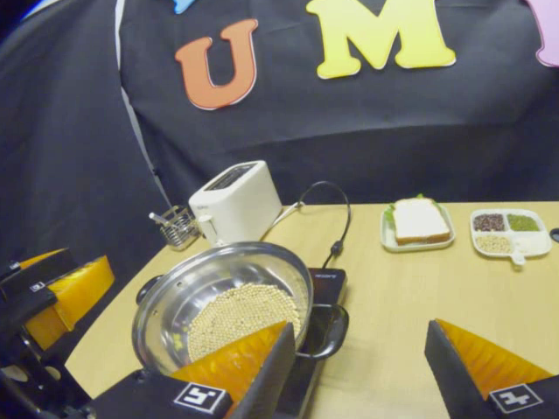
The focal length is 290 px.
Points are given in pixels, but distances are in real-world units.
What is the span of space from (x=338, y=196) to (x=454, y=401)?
2.431ft

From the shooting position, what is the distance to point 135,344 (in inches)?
11.40

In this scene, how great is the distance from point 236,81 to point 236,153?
0.837ft

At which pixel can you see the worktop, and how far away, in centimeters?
[496,309], 29.7 centimeters

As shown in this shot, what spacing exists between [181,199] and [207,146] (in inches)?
11.85

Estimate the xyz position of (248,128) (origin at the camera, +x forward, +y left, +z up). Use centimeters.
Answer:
(82.2, 10.6, 27.5)

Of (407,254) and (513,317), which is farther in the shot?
(407,254)

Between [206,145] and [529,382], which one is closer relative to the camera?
[529,382]

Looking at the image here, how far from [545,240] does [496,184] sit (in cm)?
31.0

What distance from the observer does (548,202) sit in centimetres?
44.2

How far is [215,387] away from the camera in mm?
84

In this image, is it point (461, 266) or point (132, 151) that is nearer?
point (461, 266)

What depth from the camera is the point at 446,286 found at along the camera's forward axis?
38.2cm

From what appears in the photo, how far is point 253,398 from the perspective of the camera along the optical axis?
0.078m

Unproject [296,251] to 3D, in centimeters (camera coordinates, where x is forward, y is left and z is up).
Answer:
(60.9, -3.4, -10.3)

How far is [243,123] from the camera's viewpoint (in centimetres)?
82.0

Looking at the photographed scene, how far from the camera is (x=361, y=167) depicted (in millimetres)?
758

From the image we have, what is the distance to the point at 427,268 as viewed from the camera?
437 millimetres
